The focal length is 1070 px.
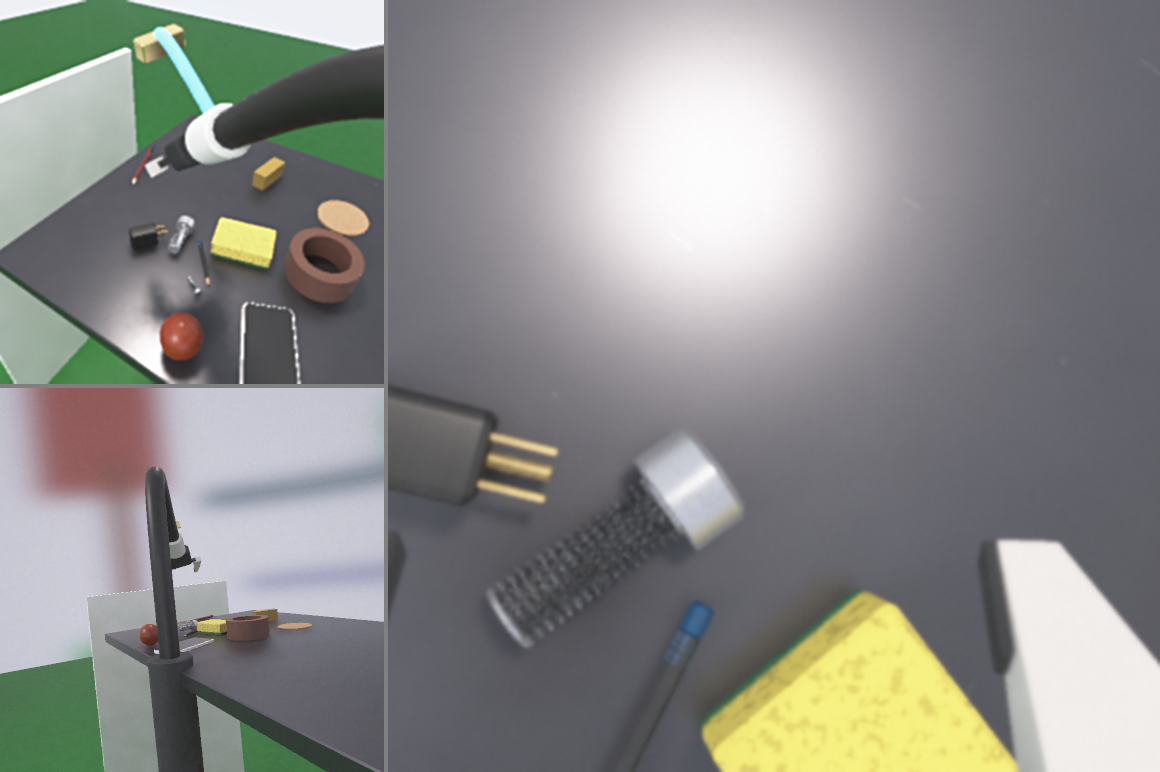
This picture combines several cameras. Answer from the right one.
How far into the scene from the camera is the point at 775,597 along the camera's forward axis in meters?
0.319

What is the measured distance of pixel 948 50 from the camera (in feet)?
1.107

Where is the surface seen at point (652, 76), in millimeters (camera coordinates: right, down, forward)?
(-36, -92, 318)

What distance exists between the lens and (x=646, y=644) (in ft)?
1.021

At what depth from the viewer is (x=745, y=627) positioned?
317mm

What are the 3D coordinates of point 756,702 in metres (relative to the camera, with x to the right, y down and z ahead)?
(-0.005, 0.087, 0.294)

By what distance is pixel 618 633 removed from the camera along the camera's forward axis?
0.310m

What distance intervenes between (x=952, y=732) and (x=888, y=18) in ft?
0.699

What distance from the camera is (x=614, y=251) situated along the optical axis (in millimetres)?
314

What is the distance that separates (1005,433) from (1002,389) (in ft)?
0.046

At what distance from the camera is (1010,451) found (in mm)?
336

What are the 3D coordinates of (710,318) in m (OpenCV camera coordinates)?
(-0.019, -0.020, 0.319)

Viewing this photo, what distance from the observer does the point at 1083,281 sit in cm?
34.3

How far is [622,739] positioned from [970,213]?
0.620 ft

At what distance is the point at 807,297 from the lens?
0.325 metres
